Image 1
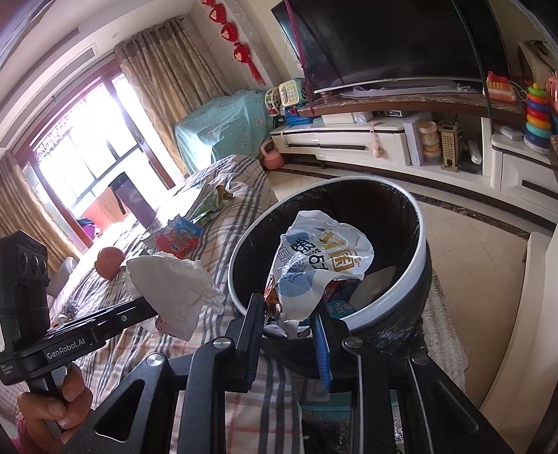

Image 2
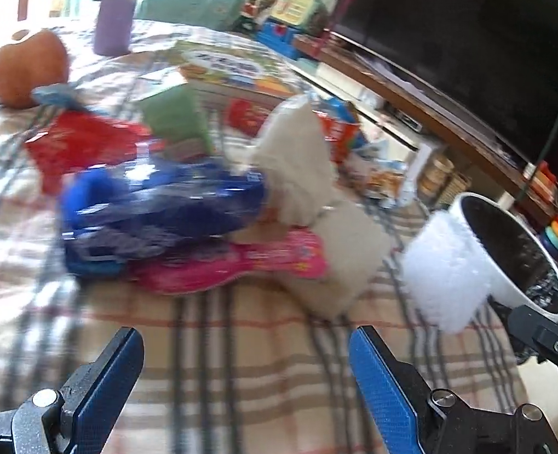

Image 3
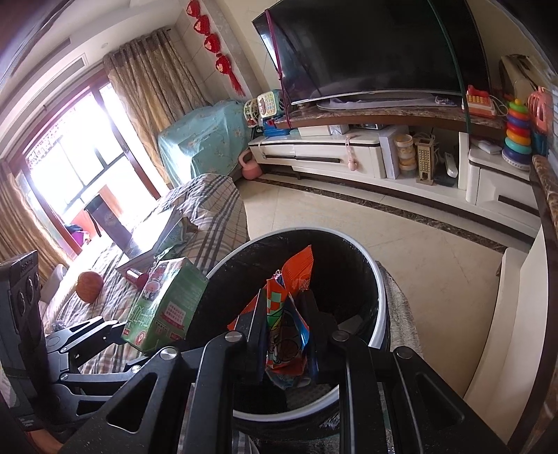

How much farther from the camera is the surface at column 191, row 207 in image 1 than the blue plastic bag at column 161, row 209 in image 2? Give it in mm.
323
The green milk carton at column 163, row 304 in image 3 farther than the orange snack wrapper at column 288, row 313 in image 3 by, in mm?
27
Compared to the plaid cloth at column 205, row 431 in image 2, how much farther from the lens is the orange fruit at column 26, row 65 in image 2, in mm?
97
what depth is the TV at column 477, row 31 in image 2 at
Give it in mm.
997
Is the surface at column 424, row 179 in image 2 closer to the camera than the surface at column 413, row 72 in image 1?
No
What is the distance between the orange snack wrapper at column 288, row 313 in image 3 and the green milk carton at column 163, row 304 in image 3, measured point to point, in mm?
94
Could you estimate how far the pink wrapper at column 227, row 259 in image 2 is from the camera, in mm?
171
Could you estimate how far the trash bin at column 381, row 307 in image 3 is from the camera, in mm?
135
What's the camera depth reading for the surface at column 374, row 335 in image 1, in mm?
125
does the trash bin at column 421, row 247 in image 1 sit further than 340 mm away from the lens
No
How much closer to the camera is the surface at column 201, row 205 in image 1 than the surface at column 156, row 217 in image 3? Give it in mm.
86
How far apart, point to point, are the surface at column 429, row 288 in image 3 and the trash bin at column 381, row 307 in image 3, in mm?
624
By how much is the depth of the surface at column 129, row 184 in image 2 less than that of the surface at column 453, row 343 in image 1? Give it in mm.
140
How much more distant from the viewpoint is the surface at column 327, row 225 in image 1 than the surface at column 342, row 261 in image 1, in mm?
24
